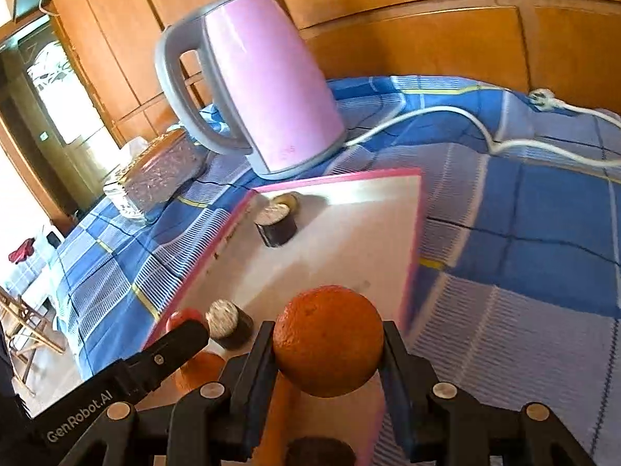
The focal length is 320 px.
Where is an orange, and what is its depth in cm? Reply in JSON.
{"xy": [329, 330], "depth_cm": 9.6}
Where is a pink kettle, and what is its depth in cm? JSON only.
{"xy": [271, 95], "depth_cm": 33.5}
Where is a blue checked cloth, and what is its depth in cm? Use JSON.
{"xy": [595, 294], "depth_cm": 15.8}
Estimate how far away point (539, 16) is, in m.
0.26
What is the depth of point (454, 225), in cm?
24.8
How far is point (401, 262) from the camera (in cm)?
23.3
